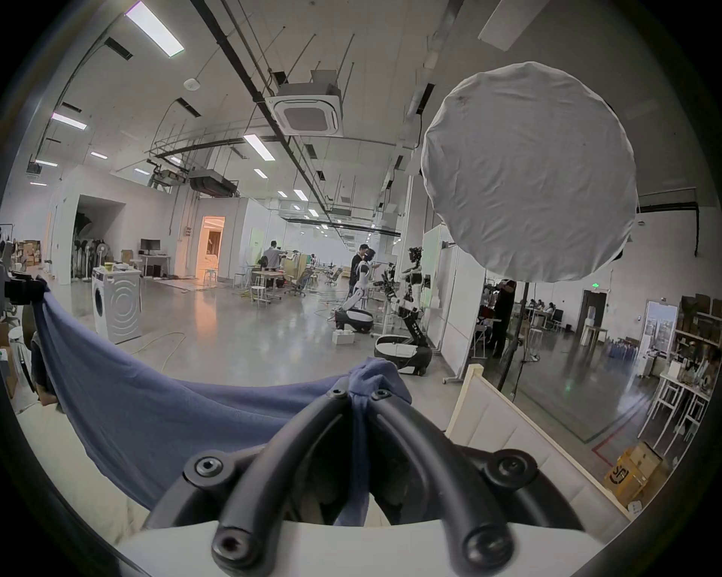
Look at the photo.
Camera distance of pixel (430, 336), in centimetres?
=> 365.7 centimetres
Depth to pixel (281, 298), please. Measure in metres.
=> 5.656 metres
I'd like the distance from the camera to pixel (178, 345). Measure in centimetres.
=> 203.2 centimetres
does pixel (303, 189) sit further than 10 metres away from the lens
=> nope
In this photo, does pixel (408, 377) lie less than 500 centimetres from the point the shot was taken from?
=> yep
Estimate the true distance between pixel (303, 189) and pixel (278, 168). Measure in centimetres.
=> 118.7 centimetres
